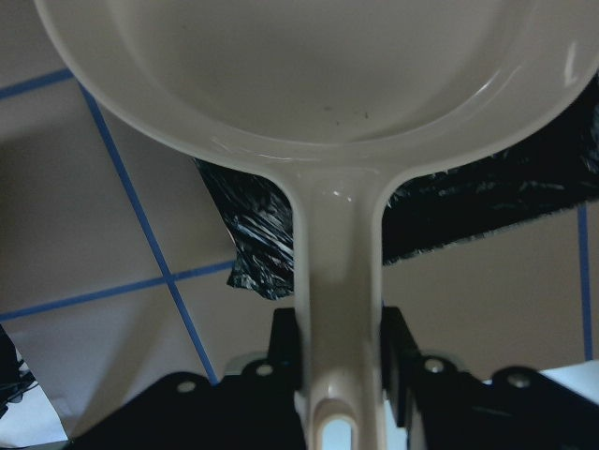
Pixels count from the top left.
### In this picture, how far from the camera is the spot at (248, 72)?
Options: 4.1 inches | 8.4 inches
8.4 inches

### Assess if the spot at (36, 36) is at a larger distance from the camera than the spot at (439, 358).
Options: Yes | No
Yes

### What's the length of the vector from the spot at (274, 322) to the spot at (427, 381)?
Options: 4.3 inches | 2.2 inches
2.2 inches

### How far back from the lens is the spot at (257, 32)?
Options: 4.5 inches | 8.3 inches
8.3 inches

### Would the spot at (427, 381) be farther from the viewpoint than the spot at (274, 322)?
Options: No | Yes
No

